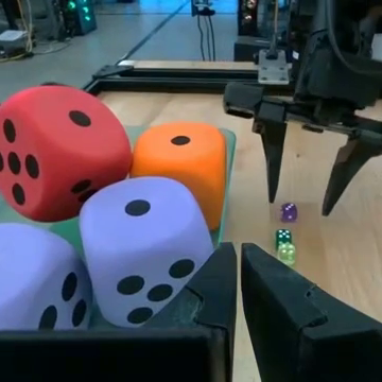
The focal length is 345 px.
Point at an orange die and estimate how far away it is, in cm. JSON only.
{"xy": [181, 159], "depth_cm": 27.4}
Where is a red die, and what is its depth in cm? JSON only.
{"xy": [56, 147], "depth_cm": 22.9}
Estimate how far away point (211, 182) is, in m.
0.28
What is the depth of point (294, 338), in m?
0.06
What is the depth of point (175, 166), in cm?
27.1
